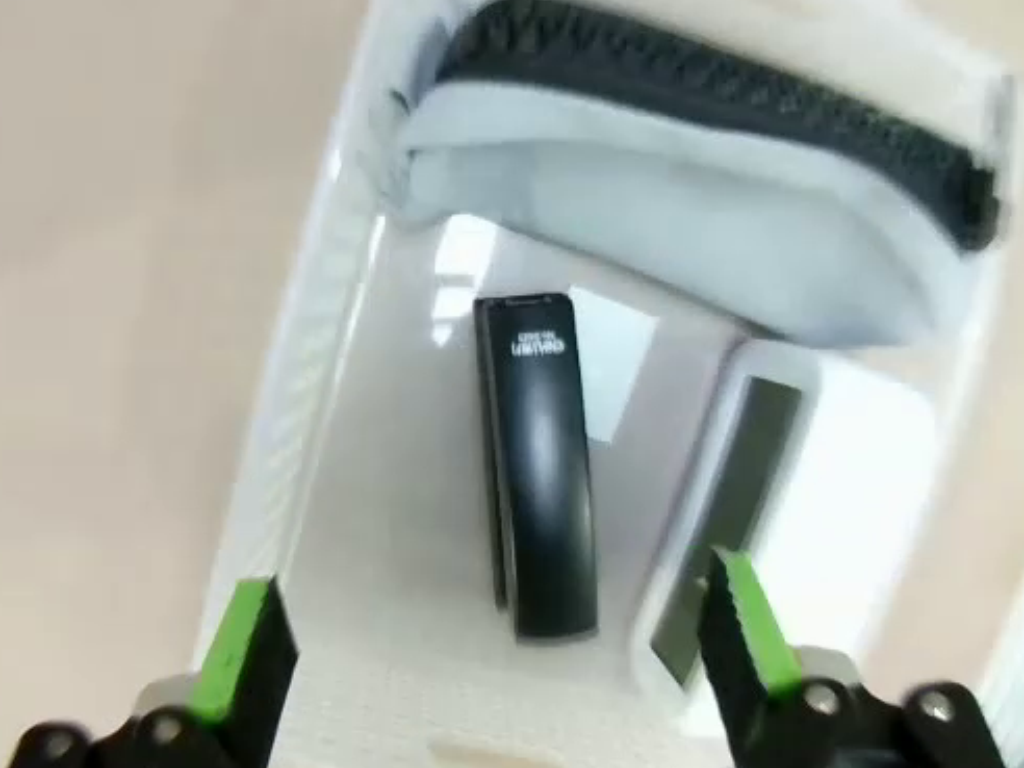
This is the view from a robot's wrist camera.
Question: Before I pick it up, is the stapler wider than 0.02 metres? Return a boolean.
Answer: true

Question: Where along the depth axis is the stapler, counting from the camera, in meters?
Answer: about 0.25 metres

